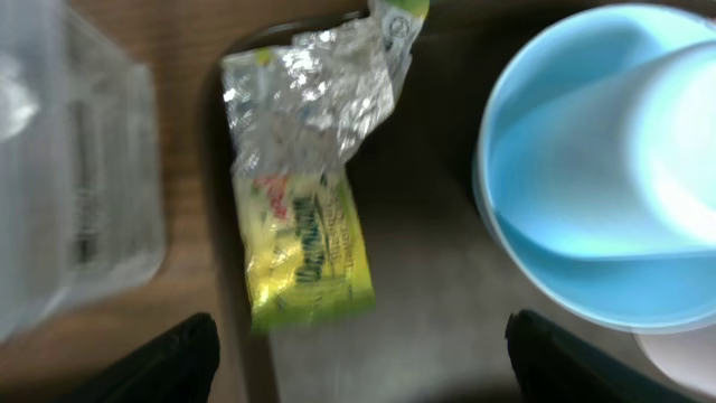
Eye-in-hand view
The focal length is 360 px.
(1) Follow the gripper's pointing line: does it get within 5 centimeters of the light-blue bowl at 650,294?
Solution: No
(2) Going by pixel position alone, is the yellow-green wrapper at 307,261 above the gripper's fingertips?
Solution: Yes.
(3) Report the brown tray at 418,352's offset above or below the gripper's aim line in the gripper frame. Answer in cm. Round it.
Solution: The up/down offset of the brown tray at 418,352 from the tool axis, in the end effector's frame, is 7 centimeters down.
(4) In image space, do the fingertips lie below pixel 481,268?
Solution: Yes.
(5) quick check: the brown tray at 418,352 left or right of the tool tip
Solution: Pretty sure it's right.
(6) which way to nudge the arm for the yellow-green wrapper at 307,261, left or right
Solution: Left.
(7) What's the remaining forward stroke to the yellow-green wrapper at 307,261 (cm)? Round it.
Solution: 7 centimeters.
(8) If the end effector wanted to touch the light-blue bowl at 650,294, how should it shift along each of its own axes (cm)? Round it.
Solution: Move the gripper 11 centimeters right, 2 centimeters down and 4 centimeters forward.
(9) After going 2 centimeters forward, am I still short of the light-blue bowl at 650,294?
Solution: Yes
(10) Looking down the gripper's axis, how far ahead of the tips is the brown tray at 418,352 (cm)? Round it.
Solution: About 6 centimeters, forward only.
